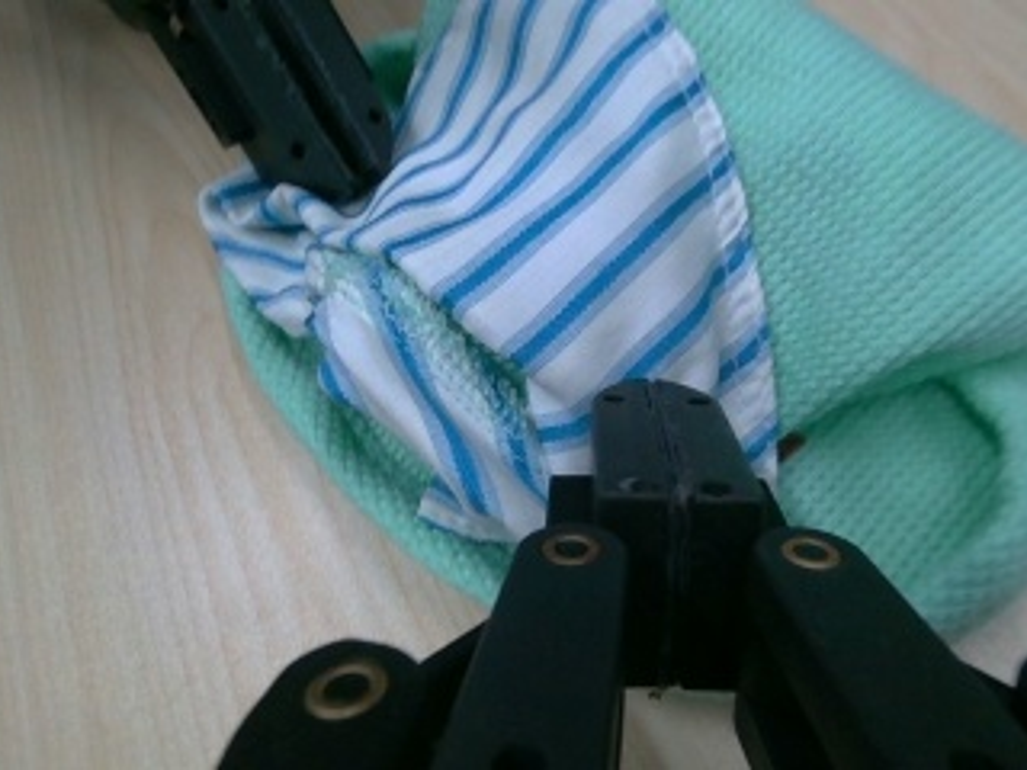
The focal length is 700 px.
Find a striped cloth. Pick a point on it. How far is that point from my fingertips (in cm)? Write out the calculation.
Where the fingertips would meet: at (635, 425), depth ≈ 11.2 cm
Striped cloth: at (531, 277), depth ≈ 9.6 cm
Forward = object depth - fingertip depth = 9.6 - 11.2 = -1.6 cm
Right of the fingertips ≈ -1.6 cm
Down from the fingertips ≈ -2.1 cm
Straight-line distance = sqrt(forward^2 + right^2 + down^2) = sqrt((-1.6)^2 + (-1.6)^2 + (-2.1)^2) = 3.1 cm
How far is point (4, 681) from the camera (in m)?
0.119
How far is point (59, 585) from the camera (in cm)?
12.6
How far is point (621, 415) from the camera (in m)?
0.088
